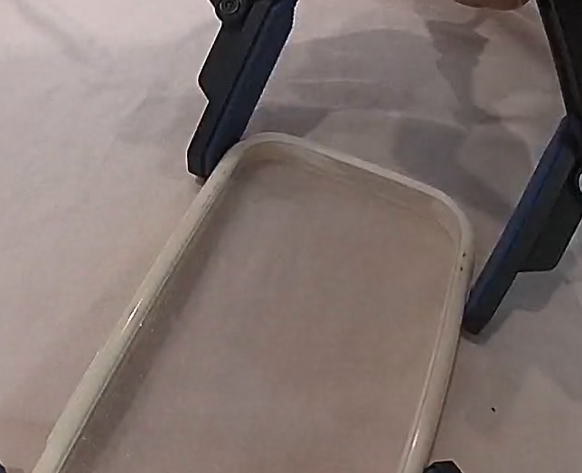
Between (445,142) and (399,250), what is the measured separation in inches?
2.24

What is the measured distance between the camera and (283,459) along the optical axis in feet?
0.376

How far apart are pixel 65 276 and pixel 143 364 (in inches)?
1.34

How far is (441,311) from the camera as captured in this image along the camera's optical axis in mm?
142

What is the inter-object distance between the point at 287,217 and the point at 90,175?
0.060m

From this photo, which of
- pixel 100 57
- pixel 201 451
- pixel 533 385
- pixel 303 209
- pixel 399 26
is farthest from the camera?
pixel 399 26

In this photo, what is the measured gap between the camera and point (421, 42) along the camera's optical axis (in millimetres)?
227

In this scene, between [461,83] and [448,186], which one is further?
[461,83]

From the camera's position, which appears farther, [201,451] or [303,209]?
[303,209]

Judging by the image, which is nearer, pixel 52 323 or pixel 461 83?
pixel 52 323

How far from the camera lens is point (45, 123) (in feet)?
0.563

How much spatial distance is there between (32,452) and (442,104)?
17.7cm

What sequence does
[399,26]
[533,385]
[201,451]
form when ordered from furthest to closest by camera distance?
[399,26] > [533,385] > [201,451]

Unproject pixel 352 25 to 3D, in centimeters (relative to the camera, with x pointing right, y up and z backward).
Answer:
(2.8, 9.1, -22.9)

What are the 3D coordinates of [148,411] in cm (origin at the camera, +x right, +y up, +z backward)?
(-3.1, -3.9, -11.7)

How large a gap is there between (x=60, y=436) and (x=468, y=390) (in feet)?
0.322

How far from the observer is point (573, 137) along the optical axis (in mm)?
117

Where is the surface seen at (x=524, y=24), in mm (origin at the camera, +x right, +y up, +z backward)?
(120, 108, -251)

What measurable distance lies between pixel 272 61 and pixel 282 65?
0.201ft

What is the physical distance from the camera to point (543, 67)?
9.13 inches

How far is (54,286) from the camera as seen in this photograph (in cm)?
13.4

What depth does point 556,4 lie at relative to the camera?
0.378 ft

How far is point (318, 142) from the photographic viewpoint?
18.0 cm
